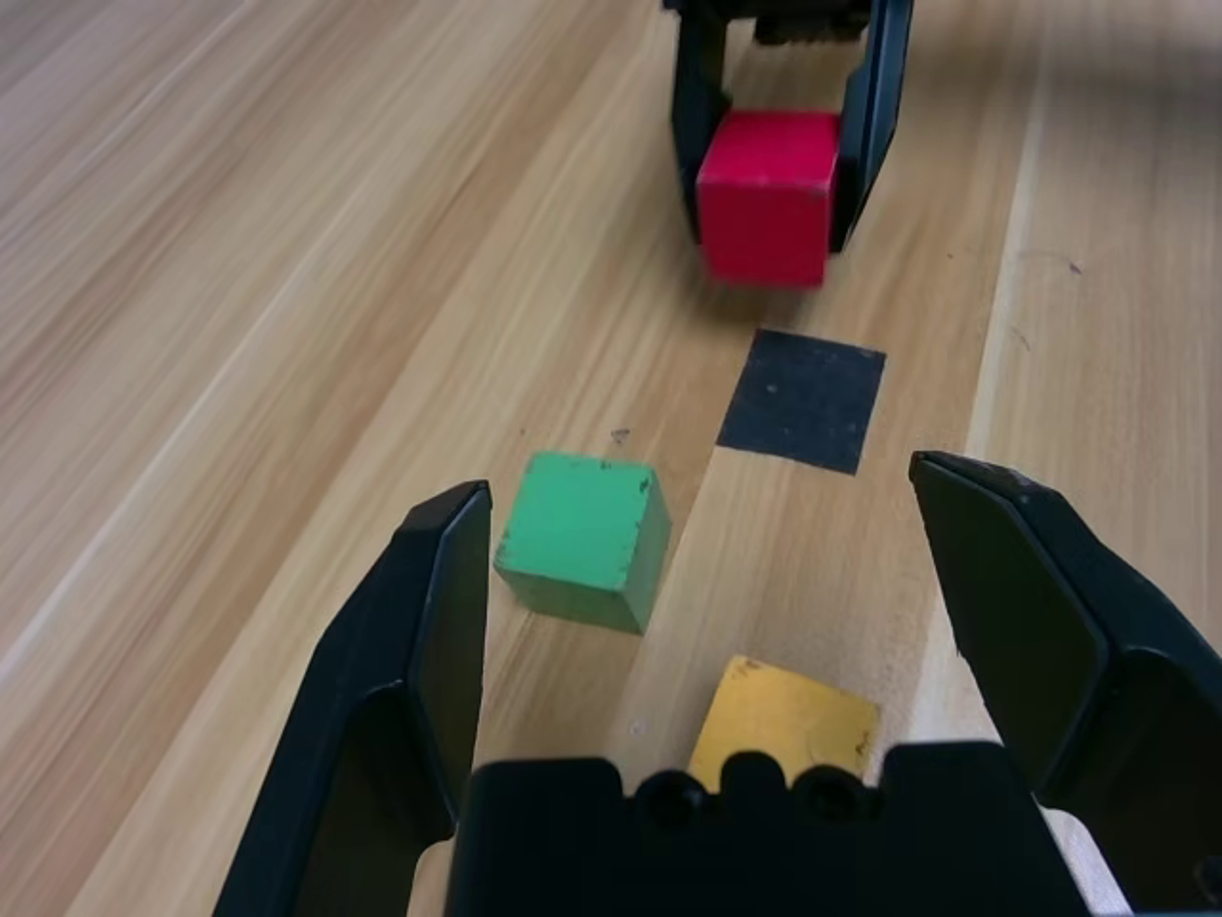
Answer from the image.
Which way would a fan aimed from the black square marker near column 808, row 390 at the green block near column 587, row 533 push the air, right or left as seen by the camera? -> left
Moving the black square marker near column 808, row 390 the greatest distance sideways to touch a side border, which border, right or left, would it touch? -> left
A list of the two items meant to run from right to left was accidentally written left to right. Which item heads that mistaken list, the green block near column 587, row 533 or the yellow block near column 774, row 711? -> the green block
